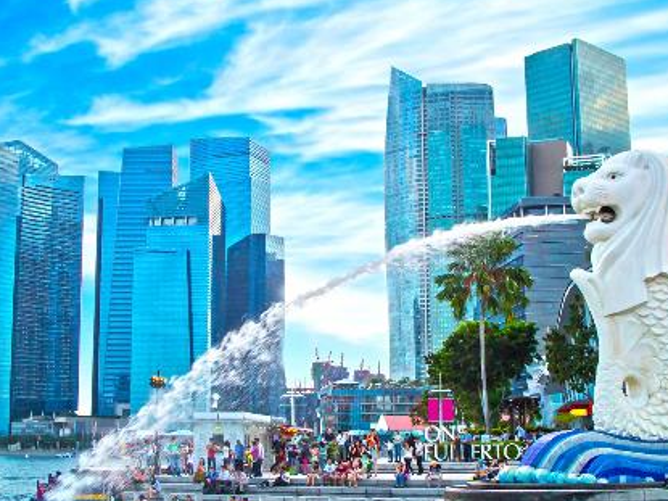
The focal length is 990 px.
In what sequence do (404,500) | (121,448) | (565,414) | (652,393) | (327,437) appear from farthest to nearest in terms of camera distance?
(327,437) > (565,414) > (121,448) > (404,500) > (652,393)

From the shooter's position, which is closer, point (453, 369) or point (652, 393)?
point (652, 393)

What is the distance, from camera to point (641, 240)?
2214cm

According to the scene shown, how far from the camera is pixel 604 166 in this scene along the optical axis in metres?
23.2

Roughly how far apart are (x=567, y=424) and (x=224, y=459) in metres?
24.9

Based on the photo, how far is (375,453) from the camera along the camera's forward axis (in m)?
48.9

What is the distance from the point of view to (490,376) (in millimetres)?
65558

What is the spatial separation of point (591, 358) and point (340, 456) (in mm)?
21260

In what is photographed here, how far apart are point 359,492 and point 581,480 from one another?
16504 millimetres

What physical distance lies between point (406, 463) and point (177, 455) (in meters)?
11.7

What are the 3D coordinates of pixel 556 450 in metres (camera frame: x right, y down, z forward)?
(4.64, 4.17, 20.43)

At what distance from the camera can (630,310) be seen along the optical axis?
21.8m

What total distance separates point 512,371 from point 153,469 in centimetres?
3026

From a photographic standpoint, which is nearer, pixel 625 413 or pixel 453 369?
pixel 625 413

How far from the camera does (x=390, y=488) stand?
3364 centimetres

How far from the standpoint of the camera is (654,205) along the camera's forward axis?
73.1ft

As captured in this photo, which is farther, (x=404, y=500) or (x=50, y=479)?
(x=50, y=479)

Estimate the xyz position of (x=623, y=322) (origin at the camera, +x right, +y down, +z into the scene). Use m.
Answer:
(6.52, 1.63, 22.04)

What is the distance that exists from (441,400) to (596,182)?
119 feet

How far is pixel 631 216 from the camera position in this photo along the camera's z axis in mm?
22455

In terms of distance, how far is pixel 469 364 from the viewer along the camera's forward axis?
66.0 meters

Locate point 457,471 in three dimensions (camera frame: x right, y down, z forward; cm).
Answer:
(489, 870, 3876)

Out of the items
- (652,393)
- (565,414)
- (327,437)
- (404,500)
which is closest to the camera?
(652,393)
